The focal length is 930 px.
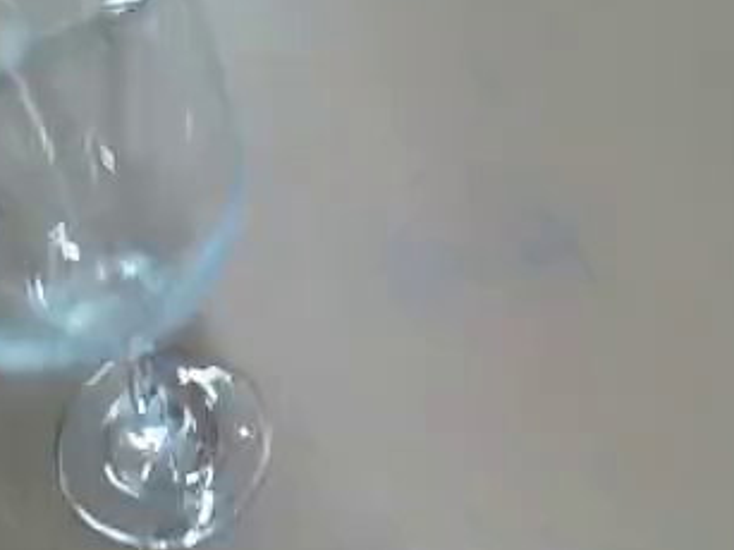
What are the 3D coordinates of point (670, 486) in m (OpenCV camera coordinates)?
(0.097, 0.068, 0.292)

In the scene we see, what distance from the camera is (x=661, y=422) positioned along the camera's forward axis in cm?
30.5

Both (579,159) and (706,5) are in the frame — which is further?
(706,5)

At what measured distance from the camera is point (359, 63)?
1.271ft

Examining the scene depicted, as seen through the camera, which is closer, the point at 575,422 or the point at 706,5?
the point at 575,422

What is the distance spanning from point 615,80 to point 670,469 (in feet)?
0.553

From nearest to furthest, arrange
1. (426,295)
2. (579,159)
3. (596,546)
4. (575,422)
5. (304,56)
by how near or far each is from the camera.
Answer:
(596,546) < (575,422) < (426,295) < (579,159) < (304,56)

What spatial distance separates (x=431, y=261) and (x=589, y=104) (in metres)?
0.101

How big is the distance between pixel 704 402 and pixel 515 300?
72mm

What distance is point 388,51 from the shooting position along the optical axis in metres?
0.391

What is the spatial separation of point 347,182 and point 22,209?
0.121m

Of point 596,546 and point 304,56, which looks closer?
point 596,546

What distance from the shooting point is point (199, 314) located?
0.323 meters

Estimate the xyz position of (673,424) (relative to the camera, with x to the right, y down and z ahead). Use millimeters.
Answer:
(101, 50, 304)

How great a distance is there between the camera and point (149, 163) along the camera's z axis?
35.8 centimetres

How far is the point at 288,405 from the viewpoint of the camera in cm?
30.5

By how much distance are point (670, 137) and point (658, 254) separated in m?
0.057

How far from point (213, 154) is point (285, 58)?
5.7 cm

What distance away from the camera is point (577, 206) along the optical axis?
13.81 inches

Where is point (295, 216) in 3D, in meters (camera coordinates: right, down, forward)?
(-0.027, -0.021, 0.346)

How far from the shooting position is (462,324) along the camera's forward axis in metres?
0.323

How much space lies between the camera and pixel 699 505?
0.948 feet

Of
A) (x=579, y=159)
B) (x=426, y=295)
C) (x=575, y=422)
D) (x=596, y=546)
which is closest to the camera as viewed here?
(x=596, y=546)
